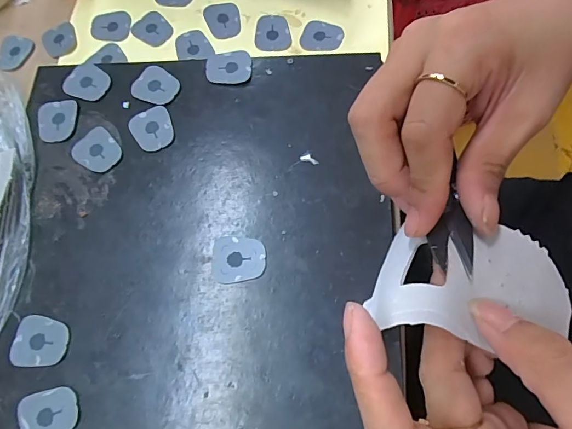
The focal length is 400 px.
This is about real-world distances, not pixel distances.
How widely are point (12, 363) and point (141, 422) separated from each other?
10.0 cm

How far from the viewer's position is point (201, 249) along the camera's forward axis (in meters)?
0.299

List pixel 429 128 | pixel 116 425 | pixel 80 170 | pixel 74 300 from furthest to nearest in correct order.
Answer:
pixel 80 170 > pixel 74 300 > pixel 116 425 > pixel 429 128

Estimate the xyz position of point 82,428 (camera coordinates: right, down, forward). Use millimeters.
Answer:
(-134, 140, 266)

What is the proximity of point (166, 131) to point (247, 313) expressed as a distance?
16.2cm

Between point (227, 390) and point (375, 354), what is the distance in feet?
0.559

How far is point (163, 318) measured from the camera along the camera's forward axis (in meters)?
0.286

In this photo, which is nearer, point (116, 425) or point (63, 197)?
point (116, 425)

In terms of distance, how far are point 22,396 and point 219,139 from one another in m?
0.228

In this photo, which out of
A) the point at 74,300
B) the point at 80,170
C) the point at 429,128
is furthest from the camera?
the point at 80,170

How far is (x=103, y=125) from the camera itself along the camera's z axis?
0.336 metres

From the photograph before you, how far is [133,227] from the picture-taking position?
309mm

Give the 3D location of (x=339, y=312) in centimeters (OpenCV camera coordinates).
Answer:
(3.7, 6.8, 27.8)

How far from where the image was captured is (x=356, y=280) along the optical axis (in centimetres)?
28.4

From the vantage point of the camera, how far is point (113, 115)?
0.341 meters

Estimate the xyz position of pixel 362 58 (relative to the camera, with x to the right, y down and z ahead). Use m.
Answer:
(0.065, -0.132, 0.342)

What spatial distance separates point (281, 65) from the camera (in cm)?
34.6

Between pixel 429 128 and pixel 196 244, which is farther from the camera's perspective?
pixel 196 244

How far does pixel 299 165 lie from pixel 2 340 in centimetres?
24.8

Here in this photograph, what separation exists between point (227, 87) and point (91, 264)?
0.582ft

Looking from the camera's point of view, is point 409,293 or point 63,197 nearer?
point 409,293

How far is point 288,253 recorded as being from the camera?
0.966ft

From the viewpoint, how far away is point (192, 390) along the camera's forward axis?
0.880ft
